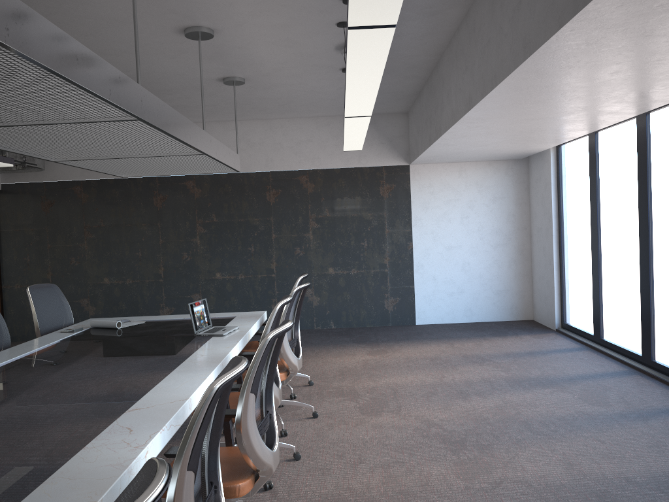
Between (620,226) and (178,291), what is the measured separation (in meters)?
6.40

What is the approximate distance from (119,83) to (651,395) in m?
4.94

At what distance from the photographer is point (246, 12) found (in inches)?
182

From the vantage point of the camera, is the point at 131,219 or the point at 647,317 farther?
the point at 131,219

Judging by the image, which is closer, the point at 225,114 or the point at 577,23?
the point at 577,23

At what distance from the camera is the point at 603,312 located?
691cm

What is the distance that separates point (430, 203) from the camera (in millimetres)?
9156

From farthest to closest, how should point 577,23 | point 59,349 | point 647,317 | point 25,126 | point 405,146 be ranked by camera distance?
point 405,146, point 647,317, point 59,349, point 25,126, point 577,23

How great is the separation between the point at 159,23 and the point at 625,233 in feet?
16.8

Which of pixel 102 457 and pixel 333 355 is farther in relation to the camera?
pixel 333 355

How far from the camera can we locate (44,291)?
5.90m

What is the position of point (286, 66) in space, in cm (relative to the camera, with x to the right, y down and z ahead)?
(-52, -197, 622)

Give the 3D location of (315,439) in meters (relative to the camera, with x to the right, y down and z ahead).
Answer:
(-0.15, 1.44, 4.43)

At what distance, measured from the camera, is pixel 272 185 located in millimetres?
9171

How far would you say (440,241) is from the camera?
918 centimetres

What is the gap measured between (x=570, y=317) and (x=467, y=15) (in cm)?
473

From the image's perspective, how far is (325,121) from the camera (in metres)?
9.12

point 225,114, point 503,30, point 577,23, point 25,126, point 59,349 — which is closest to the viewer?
point 577,23

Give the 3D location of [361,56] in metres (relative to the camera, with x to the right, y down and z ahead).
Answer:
(0.13, -0.96, 2.87)

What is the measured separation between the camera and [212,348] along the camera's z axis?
4.31m

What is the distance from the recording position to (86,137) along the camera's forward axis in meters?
4.04

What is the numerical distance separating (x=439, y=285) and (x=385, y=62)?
6552mm

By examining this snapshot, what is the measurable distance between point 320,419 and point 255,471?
6.93ft
